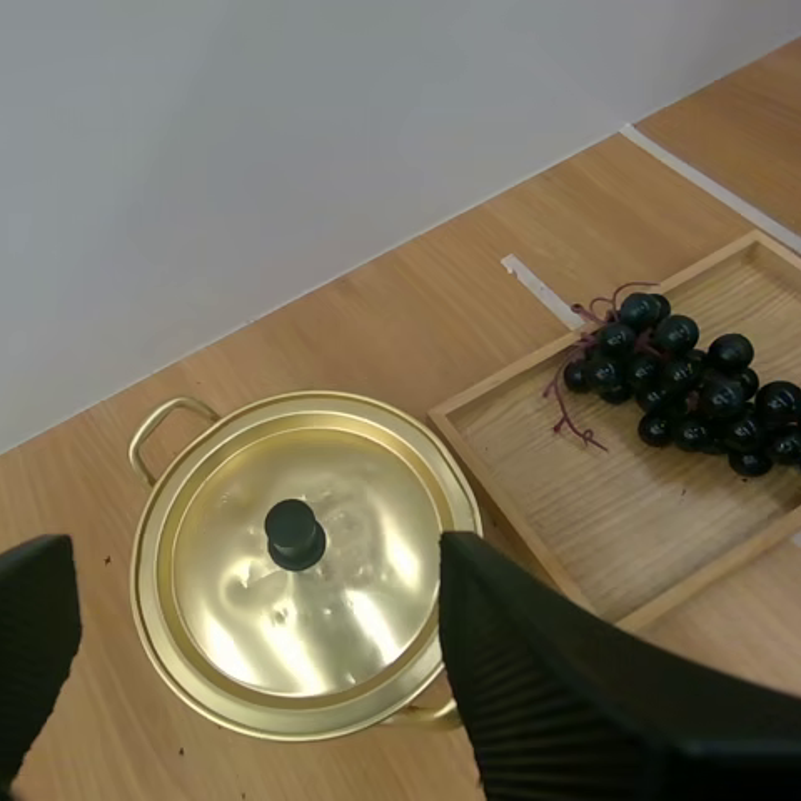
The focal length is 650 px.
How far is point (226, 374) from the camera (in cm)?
46.5
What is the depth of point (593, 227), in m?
0.483
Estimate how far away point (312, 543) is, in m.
0.290
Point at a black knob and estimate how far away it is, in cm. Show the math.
Location: (292, 529)
Edge pixels: (295, 499), (295, 569)
Apparent size = 569 − 499 = 70 px
Physical size ≈ 3.3 cm
Distance = focal length × physical size / apparent size = 650 × 3.3 / 70 = 30.6 cm
